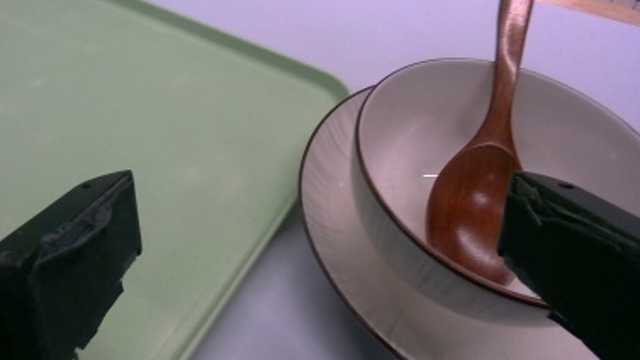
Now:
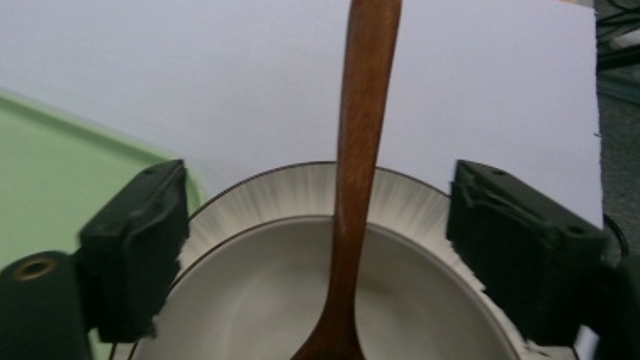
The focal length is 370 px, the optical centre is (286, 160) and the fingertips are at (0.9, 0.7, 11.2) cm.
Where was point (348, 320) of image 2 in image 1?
[507, 122]
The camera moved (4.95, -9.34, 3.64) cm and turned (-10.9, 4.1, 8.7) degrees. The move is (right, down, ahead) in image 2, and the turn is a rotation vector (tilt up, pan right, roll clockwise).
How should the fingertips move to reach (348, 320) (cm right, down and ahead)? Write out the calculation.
In image 1: (507, 122)
Lens distortion: small
With the camera's turn undone = (507, 122) rotated by (10.9, -4.1, -8.7) degrees = (468, 20)
Parallax in y = 20 - 320 = -300 px
Pixels from centre = 20 - 160 = -140 px
Depth = (focal length * move down - pixels from centre * move ahead) / parallax = (370 * (-9.34) - (-140) * 3.64) / (-300) = (-3455.8 - (-509.6)) / (-300) = -2946.2 / (-300) = 9.8 cm
Right of the camera = (x - centre x) * depth / focal length = (348 - 286) * 9.8 / 370 = 1.6 cm
Down from the camera = (y - centre y) * depth / focal length = (320 - 160) * 9.8 / 370 = 4.2 cm
From the fingertips = (right, down, depth) - fingertips = (1.6, 4.2, 9.8) - (0.9, 0.7, 11.2) = (0.7, 3.5, -1.4) cm
Is that point where the fingertips would close? no
